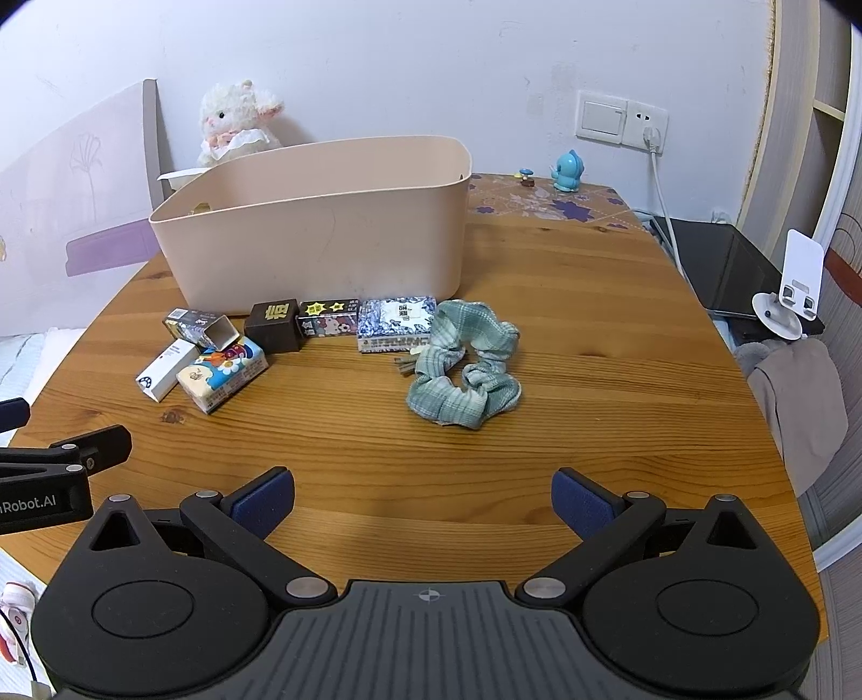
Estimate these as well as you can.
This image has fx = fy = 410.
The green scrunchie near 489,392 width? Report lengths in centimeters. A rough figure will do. 7 centimeters.
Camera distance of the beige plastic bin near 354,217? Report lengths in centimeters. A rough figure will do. 28 centimeters.
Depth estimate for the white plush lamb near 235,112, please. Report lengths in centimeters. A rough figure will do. 49 centimeters.
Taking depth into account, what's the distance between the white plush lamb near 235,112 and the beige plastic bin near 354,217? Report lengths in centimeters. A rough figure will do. 45 centimeters.
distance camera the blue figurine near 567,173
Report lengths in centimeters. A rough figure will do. 57 centimeters.
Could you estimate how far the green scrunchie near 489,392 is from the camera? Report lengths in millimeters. 265 millimeters.
